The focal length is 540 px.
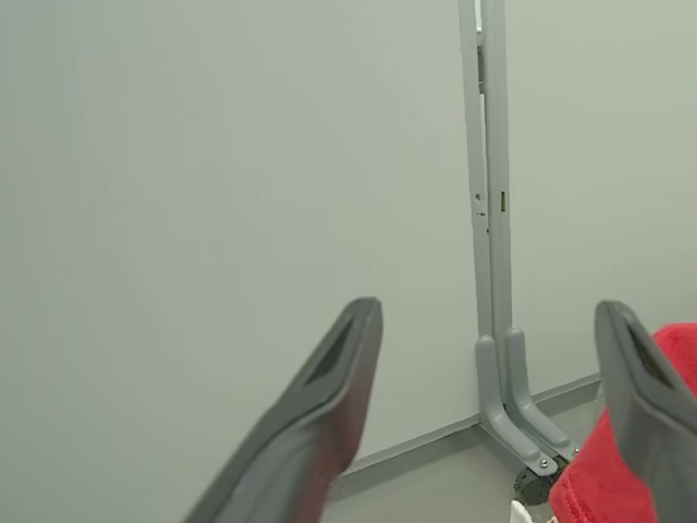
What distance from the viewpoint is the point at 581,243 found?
0.975 metres

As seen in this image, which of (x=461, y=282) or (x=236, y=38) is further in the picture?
(x=461, y=282)

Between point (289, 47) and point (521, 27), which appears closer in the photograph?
point (289, 47)

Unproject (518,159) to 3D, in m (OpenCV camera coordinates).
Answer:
(0.291, -0.178, 0.892)

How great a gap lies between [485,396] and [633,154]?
555mm

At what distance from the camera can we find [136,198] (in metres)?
0.735

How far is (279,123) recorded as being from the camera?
76.9 cm

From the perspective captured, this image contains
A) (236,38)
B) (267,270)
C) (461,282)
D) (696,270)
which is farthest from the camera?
(696,270)

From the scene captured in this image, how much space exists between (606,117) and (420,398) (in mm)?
621

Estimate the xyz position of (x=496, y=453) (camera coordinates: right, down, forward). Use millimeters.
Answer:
(277, 367, 970)

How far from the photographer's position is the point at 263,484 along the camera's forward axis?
0.071 m

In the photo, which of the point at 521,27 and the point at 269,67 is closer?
the point at 269,67

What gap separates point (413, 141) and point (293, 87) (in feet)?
0.623

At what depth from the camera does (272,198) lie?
786 mm

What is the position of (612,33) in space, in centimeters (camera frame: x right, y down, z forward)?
(46.7, -41.3, 89.6)

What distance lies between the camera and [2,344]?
2.365 ft

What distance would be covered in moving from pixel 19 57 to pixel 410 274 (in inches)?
21.79

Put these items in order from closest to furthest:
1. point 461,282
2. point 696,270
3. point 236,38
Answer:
1. point 236,38
2. point 461,282
3. point 696,270

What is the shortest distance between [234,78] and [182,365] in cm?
38.9

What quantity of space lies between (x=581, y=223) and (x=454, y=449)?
0.504 m

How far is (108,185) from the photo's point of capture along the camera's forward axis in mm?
722

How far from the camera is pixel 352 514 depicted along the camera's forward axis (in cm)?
89.9

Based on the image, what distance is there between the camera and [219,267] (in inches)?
30.82
